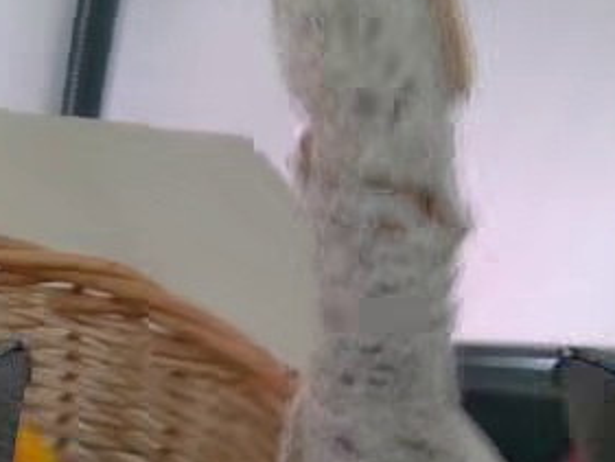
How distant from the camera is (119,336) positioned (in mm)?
240

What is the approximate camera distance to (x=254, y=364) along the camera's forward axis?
23.1cm

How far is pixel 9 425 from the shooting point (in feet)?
0.30

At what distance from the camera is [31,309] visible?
0.24 meters

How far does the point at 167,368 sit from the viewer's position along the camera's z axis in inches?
9.38

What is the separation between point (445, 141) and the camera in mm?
94
